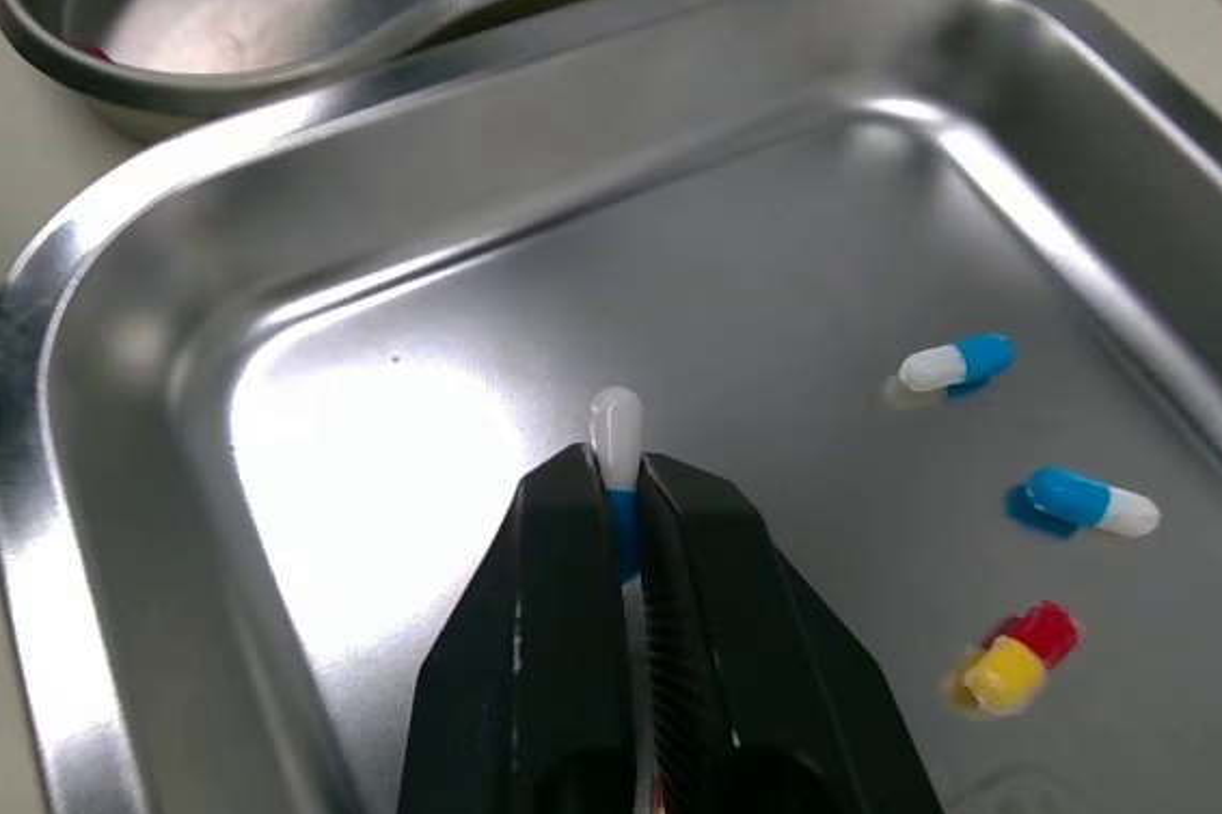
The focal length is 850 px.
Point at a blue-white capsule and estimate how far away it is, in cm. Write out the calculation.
Position in the image: (1065, 495)
Endpoints: (1029, 482), (1156, 526)
Size in pixels = √((1156 - 1029)² + (526 - 482)²) = 134 px
Physical size ≈ 2.4 cm
Distance = focal length · physical size / size in pixels = 850 · 2.4 / 134 = 15.2 cm
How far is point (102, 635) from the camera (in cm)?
10.8
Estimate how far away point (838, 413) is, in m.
0.152
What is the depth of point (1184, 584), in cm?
14.0
